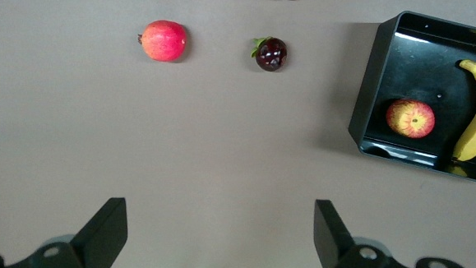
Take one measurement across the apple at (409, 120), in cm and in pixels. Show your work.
Real size ≈ 6.6 cm
Edge pixels: (406, 136), (414, 100)
Apparent size = √((414 - 406)² + (136 - 100)²) = 37 px
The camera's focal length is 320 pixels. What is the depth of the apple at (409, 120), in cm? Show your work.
Depth = focal length · real size / apparent size = 320 · 6.6 / 37 = 57.1 cm
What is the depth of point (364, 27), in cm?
60.0
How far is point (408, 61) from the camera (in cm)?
60.4
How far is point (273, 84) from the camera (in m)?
0.624
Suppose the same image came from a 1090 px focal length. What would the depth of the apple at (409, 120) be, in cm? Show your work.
Depth = focal length · real size / apparent size = 1090 · 6.6 / 37 = 194.4 cm
